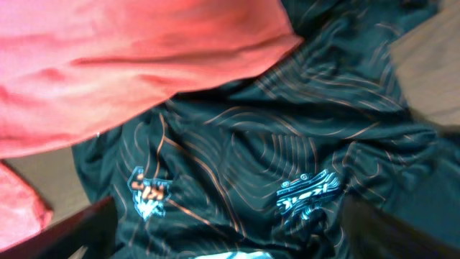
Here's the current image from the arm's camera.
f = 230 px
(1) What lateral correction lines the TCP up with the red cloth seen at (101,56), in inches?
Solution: Approximately 6 in left.
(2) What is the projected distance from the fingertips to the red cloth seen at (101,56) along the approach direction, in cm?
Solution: Looks like 20 cm.
